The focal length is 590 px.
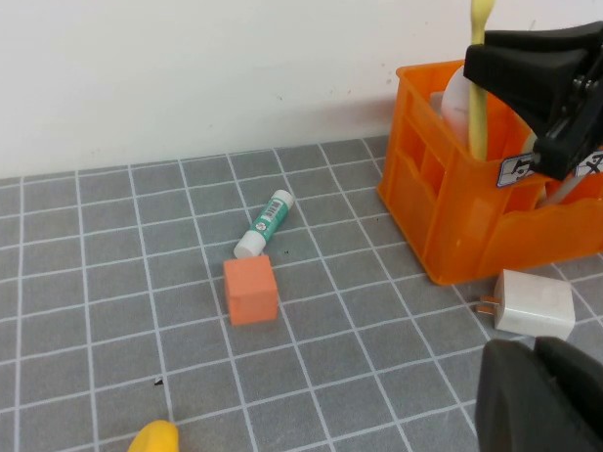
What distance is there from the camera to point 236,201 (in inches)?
22.51

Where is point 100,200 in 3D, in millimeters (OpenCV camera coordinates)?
(-192, -25, 564)

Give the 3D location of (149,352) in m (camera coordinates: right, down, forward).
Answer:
(-0.114, 0.094, 0.439)

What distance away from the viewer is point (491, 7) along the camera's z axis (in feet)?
1.249

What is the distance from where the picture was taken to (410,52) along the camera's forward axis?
24.09 inches

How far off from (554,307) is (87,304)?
365mm

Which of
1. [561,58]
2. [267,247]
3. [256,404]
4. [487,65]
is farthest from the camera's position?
[267,247]

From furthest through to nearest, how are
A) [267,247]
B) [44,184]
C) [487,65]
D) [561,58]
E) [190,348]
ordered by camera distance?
[44,184] > [267,247] > [190,348] > [487,65] > [561,58]

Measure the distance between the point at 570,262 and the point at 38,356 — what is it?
0.448 meters

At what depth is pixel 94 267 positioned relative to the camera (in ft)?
1.641

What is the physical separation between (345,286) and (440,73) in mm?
205

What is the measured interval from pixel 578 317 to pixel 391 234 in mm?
168

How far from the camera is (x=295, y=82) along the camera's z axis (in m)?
0.601

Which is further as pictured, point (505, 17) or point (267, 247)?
point (505, 17)

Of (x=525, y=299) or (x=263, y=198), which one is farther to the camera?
(x=263, y=198)

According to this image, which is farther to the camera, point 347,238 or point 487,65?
point 347,238

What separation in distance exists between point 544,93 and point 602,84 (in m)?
0.034

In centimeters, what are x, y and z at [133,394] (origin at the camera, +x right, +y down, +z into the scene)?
(-11.8, 11.8, 41.3)

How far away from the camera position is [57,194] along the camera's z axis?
22.33 inches

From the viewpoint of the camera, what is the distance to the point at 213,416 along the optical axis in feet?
1.324

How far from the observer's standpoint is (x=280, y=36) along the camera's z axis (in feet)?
1.850

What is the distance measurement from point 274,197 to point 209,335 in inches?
6.14

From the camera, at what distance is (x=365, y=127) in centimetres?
66.1
